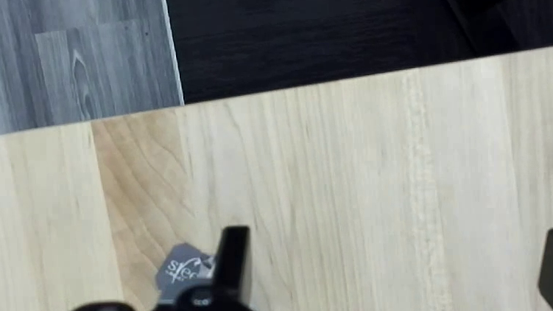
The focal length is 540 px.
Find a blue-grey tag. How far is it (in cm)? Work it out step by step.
Pixel: (184, 273)
Edge pixels: (157, 283), (209, 255)
Span in pixels = √((209 − 157)² + (283 − 255)²) = 59 px
Actual span ≈ 3.1 cm
Depth = focal length × actual span / span in pixels = 540 × 3.1 / 59 = 28.4 cm
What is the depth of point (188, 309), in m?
0.111
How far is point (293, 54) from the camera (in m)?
1.118
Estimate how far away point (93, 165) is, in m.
0.273
